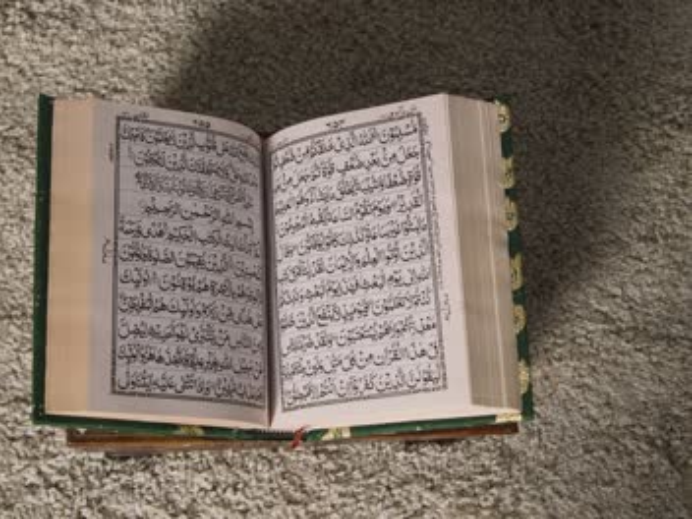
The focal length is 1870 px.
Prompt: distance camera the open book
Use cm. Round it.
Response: 104 cm

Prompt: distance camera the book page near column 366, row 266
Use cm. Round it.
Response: 102 cm

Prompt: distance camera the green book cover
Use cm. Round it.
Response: 104 cm

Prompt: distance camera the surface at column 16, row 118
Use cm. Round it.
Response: 117 cm

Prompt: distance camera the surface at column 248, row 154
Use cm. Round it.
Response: 105 cm

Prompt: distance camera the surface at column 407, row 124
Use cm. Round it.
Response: 103 cm

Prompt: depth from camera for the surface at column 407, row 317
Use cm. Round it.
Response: 100 cm

